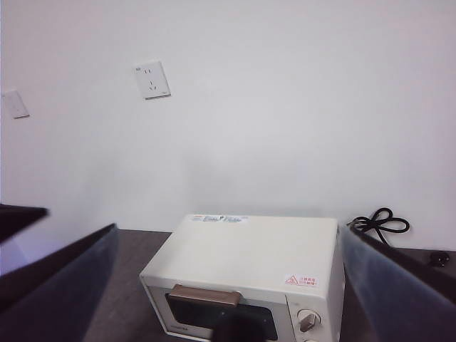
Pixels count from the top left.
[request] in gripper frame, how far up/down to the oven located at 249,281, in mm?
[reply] 306 millimeters down.
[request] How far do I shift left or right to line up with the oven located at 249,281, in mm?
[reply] 28 millimeters right.
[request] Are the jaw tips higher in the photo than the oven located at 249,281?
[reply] Yes.
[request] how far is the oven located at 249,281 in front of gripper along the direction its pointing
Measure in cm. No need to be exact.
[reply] Roughly 33 centimeters.
